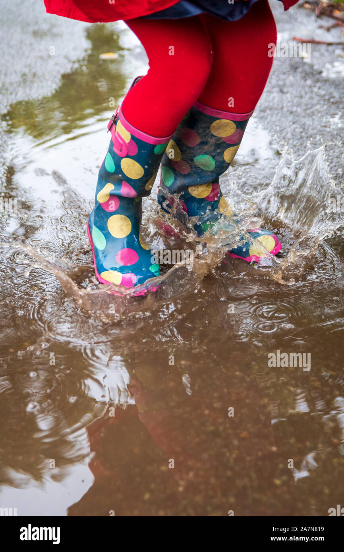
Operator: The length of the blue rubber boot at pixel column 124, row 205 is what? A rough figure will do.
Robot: 0.25m.
